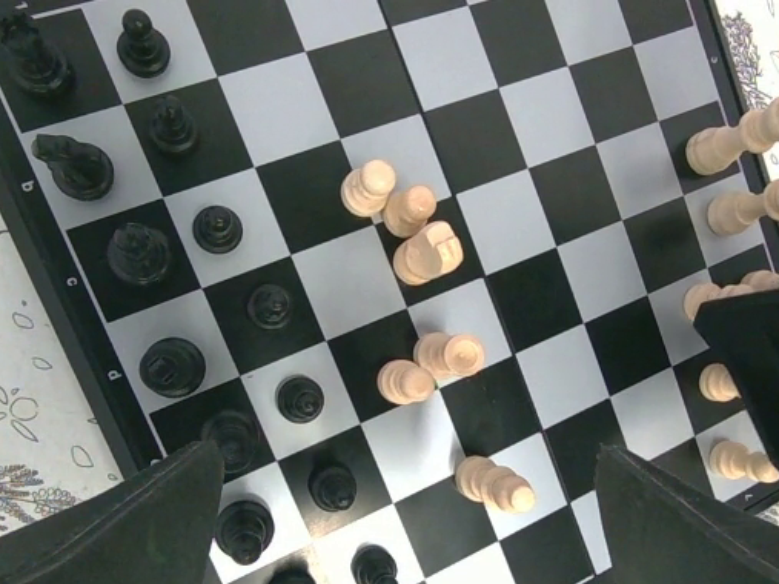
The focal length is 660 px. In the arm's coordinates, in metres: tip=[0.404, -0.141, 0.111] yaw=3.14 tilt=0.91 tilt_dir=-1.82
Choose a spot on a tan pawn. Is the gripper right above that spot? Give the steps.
Tan pawn: at (406, 383)
Going straight down, the gripper lands at: (340, 428)
Gap right in the picture ≈ 0.017 m
Gap up in the picture ≈ 0.017 m
Picture right, in the arm's axes = (cos(yaw), sin(yaw)) = (cos(3.14), sin(3.14)) = (-1.000, 0.002)
Picture up, in the arm's axes = (-sin(yaw), cos(yaw)) = (-0.002, -1.000)
Move = gap right * picture right + gap up * picture up = 0.017 * (-1.000, 0.002) + 0.017 * (-0.002, -1.000) = (-0.017, -0.017) m
Target = tip + move = (0.404, -0.141) + (-0.017, -0.017) = (0.387, -0.158) m
Length of the move = sqrt((-0.017)^2 + (-0.017)^2) = 0.024 m
Lined up (within 0.02 m)? 0.024 >= 0.02, so no
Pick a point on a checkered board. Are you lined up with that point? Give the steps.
Checkered board: at (533, 103)
Going straight down, the gripper lands at: (340, 428)
Gap right in the picture ≈ 0.073 m
Gap up in the picture ≈ 0.123 m
Picture right, in the arm's axes = (cos(yaw), sin(yaw)) = (cos(3.14), sin(3.14)) = (-1.000, 0.002)
Picture up, in the arm's axes = (-sin(yaw), cos(yaw)) = (-0.002, -1.000)
Move = gap right * picture right + gap up * picture up = 0.073 * (-1.000, 0.002) + 0.123 * (-0.002, -1.000) = (-0.073, -0.123) m
Target = tip + move = (0.404, -0.141) + (-0.073, -0.123) = (0.331, -0.264) m
Length of the move = sqrt((-0.073)^2 + (-0.123)^2) = 0.143 m
Lined up (within 0.02 m)? 0.143 >= 0.02, so no
